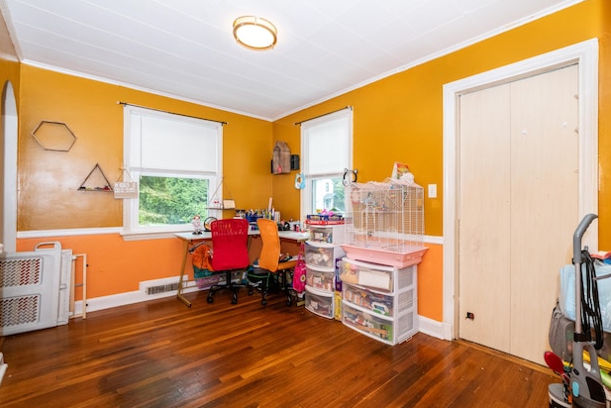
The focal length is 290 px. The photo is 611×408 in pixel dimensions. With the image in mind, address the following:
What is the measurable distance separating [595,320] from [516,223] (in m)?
1.05

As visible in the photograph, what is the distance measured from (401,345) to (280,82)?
303cm

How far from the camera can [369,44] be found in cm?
256

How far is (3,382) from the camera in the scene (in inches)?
74.9

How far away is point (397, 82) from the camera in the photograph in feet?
9.86

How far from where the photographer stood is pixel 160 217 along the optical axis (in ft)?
12.3

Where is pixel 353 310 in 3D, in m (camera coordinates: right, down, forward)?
(0.46, 1.04, 2.78)

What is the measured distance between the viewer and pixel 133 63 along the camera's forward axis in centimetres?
295

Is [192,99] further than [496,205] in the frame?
Yes

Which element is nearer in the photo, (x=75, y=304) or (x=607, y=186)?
(x=607, y=186)

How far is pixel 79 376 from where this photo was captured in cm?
198

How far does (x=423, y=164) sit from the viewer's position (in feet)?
9.05

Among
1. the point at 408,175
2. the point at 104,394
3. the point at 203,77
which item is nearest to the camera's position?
the point at 104,394

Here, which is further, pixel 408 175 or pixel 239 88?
pixel 239 88

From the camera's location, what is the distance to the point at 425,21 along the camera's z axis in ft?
7.31

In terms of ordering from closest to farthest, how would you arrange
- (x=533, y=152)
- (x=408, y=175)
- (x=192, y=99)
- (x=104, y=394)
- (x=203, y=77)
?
(x=104, y=394)
(x=533, y=152)
(x=408, y=175)
(x=203, y=77)
(x=192, y=99)

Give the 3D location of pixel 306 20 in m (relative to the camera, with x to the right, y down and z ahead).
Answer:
(0.01, -1.43, 2.23)

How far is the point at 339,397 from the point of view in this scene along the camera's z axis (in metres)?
1.78

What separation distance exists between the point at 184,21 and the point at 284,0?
0.84 metres

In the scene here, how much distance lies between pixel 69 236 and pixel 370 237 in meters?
3.28

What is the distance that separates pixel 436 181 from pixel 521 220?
28.2 inches

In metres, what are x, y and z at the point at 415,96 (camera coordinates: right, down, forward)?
(1.09, -1.06, 2.84)

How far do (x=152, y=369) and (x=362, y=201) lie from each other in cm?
234
